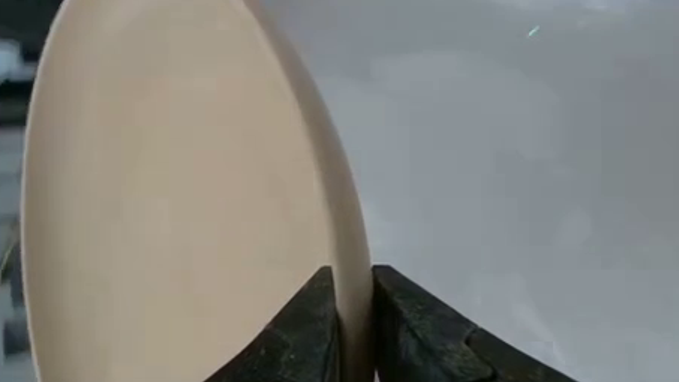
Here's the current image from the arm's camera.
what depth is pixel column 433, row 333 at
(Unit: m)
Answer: 0.073 m
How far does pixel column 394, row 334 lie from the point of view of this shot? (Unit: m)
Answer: 0.084 m
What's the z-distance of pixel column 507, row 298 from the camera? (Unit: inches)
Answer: 9.0 in
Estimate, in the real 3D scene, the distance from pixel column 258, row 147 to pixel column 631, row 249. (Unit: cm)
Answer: 13.6 cm
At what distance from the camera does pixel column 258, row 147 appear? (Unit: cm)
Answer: 14.6 cm
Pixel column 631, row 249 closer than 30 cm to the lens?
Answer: Yes
